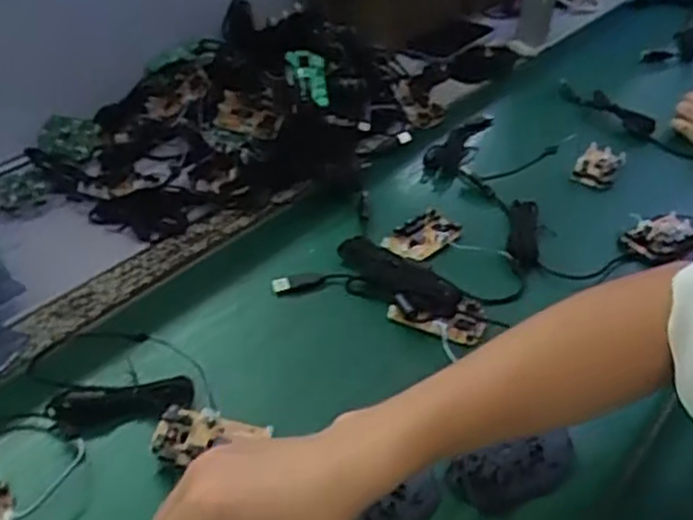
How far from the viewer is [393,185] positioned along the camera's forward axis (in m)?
0.809

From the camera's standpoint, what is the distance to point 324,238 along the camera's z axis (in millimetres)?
749

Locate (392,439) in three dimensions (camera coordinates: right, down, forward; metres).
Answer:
(0.026, 0.102, 0.422)

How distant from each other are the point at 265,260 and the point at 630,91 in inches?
30.12

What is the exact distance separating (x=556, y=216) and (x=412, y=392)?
1.298 feet

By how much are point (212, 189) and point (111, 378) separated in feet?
0.898

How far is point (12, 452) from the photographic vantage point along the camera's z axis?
52.1 cm

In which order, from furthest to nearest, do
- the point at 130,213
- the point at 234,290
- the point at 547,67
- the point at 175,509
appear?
the point at 547,67, the point at 130,213, the point at 234,290, the point at 175,509

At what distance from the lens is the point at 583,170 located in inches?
33.72

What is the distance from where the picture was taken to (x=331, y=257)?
732mm

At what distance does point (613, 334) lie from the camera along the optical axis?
448 millimetres

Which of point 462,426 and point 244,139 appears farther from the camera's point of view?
point 244,139

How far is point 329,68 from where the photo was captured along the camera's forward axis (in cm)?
97.5

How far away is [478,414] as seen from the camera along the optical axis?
1.430 feet

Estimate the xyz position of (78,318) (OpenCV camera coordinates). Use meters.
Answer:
(-0.234, 0.051, 0.645)

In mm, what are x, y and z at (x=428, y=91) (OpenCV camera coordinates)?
(110, -226, 992)

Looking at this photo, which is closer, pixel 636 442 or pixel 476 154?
pixel 636 442

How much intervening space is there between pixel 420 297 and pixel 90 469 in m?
0.297

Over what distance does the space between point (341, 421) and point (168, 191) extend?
42.4cm

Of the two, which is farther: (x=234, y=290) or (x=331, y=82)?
(x=331, y=82)

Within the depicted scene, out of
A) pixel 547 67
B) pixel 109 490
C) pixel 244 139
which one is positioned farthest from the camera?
pixel 547 67

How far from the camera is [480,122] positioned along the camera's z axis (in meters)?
0.966

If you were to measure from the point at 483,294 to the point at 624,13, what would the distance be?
38.46 inches
